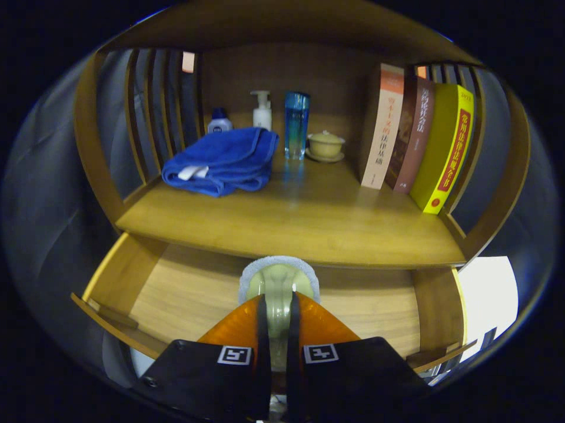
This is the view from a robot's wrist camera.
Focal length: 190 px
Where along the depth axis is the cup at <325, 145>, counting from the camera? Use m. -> 0.378 metres
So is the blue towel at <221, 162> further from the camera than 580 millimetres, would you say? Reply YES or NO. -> NO
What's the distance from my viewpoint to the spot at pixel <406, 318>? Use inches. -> 8.7 inches
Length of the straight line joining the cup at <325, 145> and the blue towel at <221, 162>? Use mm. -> 222 millimetres
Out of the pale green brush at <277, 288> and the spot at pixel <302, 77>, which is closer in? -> the pale green brush at <277, 288>
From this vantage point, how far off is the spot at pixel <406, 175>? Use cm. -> 30.3 centimetres
